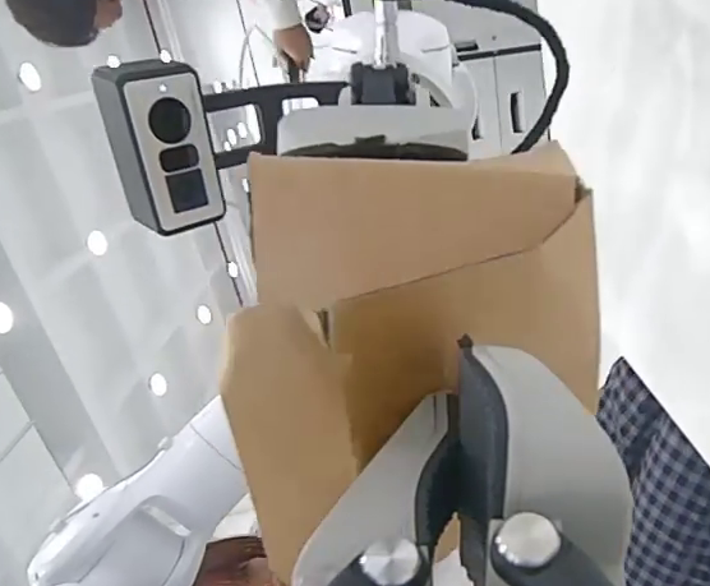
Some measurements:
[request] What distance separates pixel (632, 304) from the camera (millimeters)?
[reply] 482 mm
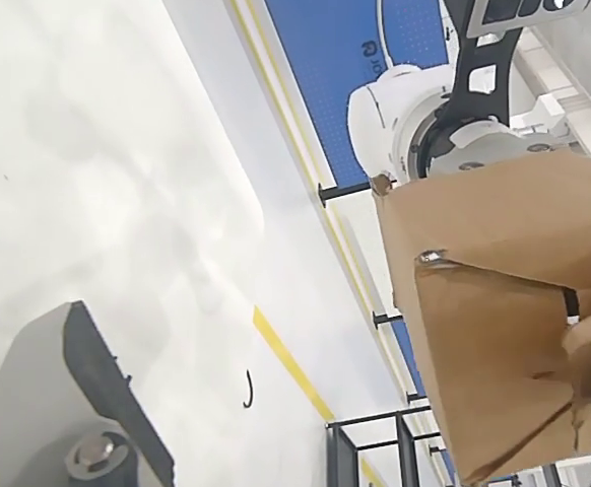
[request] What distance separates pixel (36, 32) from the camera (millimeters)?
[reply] 319 mm
